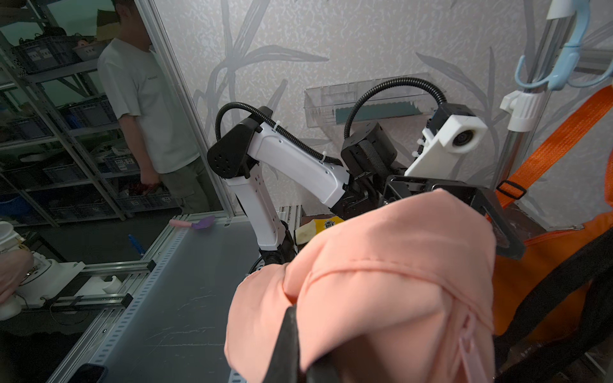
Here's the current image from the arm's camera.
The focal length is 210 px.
* **the surface at (134, 270) or the surface at (278, 27) farther away:** The surface at (134, 270)
* **camera depth of the surface at (53, 121):** 201.6 centimeters
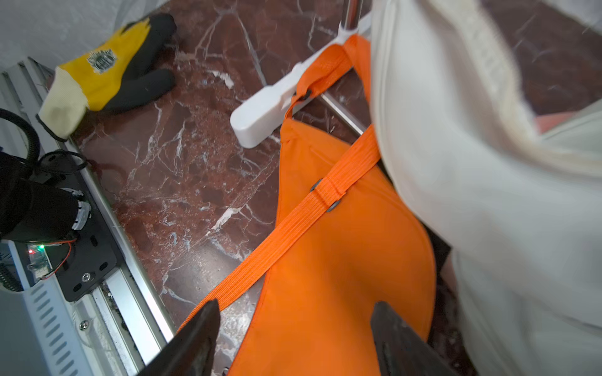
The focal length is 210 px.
* **the surface at (265, 18) or the surface at (76, 119) farther away:** The surface at (265, 18)
* **camera depth of the surface at (216, 274):** 25.8 centimeters
